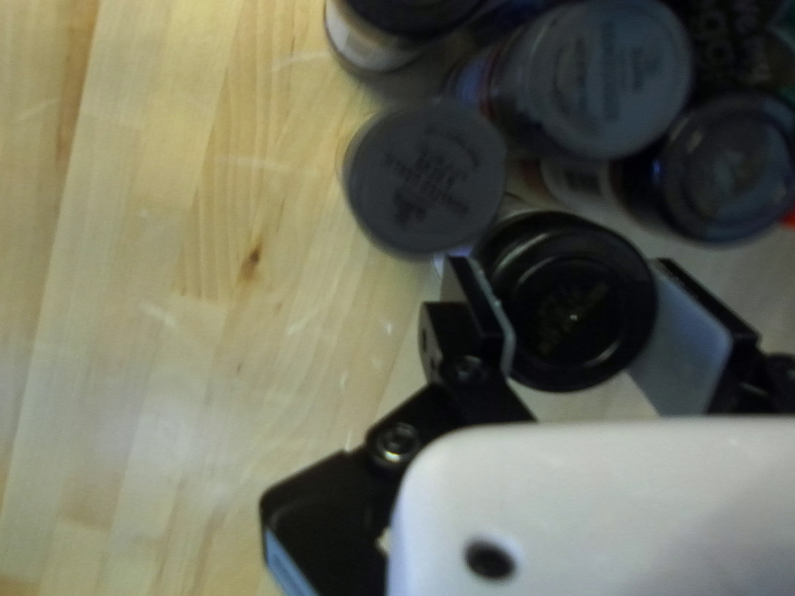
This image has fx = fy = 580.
**How wide should I open the fingers to get around the grey-lidded jar at column 425, row 177?
(1) 4.3cm
(2) 2.4cm**
1

**How far is the grey-lidded jar at column 425, row 177 from me, looking through this camera?
(1) 56.4cm
(2) 108.6cm
(3) 15.2cm
(4) 29.3cm**
3

**Work out how far the black-lidded jar at column 567, row 303 is from the camera's viewpoint.
(1) 30.5cm
(2) 7.7cm
(3) 15.4cm
(4) 3.9cm**
3

